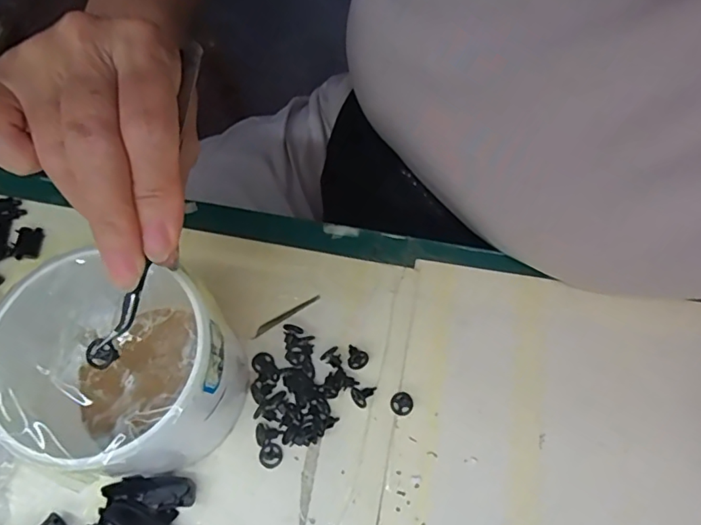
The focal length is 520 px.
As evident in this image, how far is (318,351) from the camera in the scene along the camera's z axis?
0.261 metres

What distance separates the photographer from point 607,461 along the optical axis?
0.238 meters

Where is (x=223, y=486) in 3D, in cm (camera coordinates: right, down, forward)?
(-5.9, 10.4, 23.8)

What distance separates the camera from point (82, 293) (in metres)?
0.203

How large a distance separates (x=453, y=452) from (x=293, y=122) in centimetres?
37.7

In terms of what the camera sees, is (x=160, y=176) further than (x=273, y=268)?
No

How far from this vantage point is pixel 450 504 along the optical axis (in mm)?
233

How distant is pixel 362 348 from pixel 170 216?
0.121 meters

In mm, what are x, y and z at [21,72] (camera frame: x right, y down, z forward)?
(-114, -66, 185)

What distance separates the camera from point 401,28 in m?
0.254

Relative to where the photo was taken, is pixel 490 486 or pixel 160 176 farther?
pixel 490 486

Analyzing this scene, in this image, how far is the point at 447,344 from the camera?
0.264m

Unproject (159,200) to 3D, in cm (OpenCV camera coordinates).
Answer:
(-6.6, -2.1, 18.1)

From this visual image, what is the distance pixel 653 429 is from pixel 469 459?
88mm

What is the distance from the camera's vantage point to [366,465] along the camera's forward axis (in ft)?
0.789

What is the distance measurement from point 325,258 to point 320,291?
0.020m

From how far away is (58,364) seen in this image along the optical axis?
193 mm

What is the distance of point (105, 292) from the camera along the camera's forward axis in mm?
205

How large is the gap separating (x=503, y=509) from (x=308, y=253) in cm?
15.9

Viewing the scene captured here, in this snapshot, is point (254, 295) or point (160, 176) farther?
point (254, 295)

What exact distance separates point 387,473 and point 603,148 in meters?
0.167
